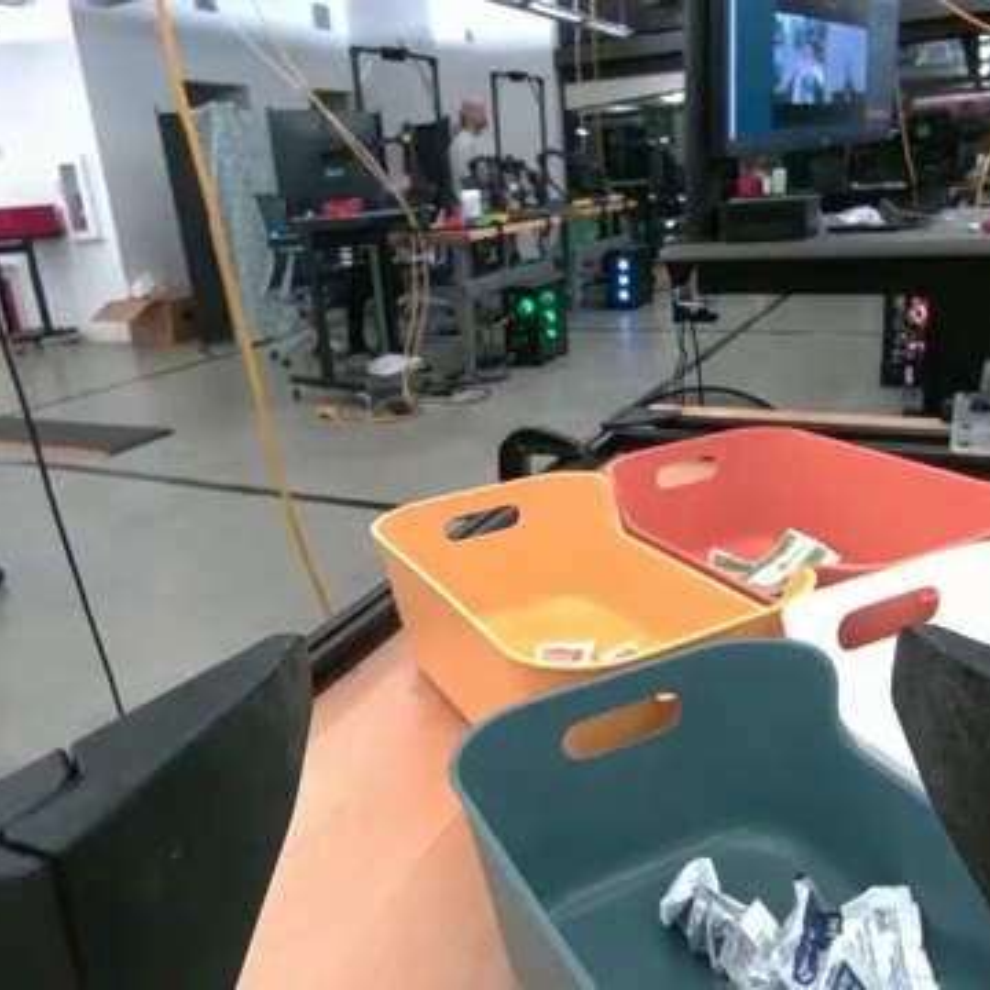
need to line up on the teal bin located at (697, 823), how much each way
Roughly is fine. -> Move the gripper 6 cm right and 17 cm down.
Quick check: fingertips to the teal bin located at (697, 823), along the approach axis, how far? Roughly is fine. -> I'd say 18 cm.
